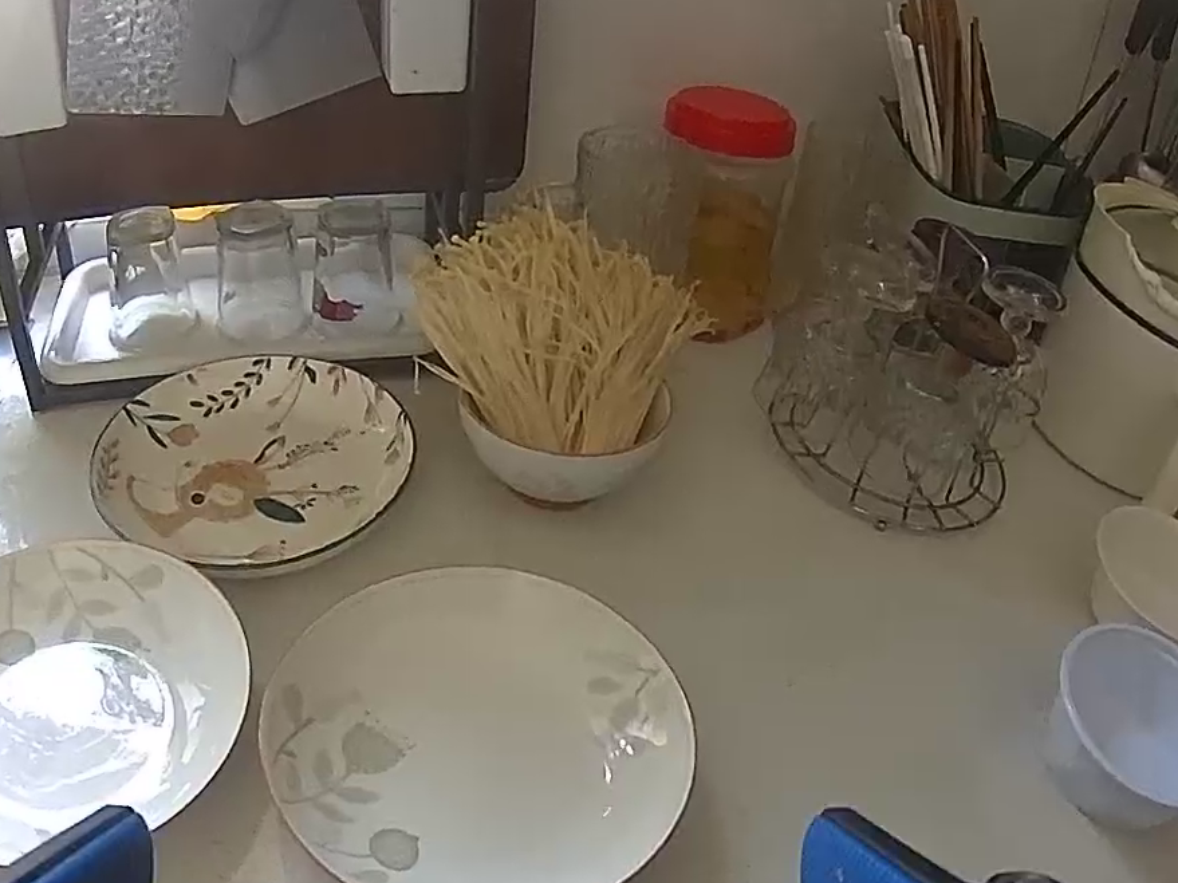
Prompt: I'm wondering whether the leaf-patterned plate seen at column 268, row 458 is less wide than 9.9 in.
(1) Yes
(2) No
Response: (1)

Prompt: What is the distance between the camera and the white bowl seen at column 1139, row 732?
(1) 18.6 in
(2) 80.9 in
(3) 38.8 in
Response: (1)

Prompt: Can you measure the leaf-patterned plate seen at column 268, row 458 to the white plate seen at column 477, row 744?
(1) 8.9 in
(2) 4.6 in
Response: (1)

